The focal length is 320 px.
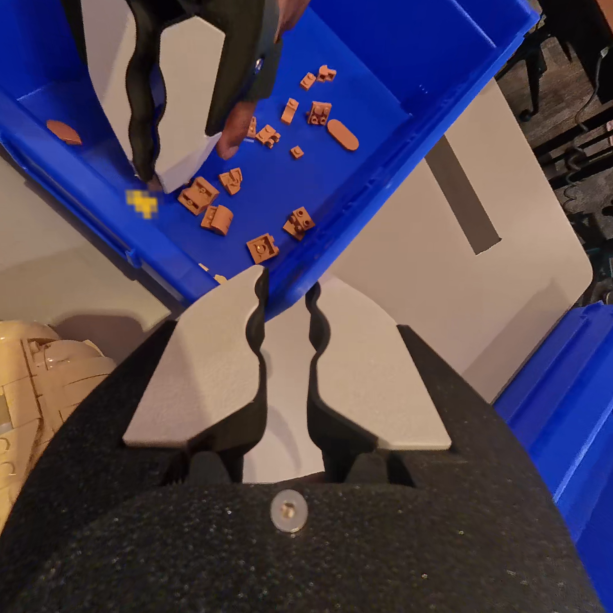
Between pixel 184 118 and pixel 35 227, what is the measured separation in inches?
4.56

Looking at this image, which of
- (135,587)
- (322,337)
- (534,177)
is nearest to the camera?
(135,587)

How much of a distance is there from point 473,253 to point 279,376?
24.6 cm

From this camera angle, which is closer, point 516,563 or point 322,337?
point 516,563

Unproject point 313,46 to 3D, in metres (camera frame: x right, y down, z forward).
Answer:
(0.006, -0.231, 0.271)

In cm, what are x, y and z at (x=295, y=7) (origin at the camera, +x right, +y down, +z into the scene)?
(-0.6, -15.2, 15.4)

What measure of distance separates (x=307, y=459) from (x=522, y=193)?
1.280 ft

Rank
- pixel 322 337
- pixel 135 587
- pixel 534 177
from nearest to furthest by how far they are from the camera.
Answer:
1. pixel 135 587
2. pixel 322 337
3. pixel 534 177

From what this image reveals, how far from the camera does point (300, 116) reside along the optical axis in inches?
10.06

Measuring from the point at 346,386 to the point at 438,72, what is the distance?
299 mm

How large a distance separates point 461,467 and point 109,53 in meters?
0.196

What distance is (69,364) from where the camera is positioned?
0.385ft

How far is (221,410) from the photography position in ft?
0.226

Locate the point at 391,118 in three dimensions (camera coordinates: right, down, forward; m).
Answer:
(0.078, -0.175, 0.291)

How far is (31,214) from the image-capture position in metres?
0.173

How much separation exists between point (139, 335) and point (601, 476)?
527 mm

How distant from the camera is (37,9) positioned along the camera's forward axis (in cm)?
15.1

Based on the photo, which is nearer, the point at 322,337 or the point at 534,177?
the point at 322,337

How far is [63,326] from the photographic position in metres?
0.174

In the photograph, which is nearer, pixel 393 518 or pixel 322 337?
pixel 393 518

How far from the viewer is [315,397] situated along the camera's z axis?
7.4 centimetres

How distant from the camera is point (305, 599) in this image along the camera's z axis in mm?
43

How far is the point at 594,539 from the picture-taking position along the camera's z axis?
0.362 m
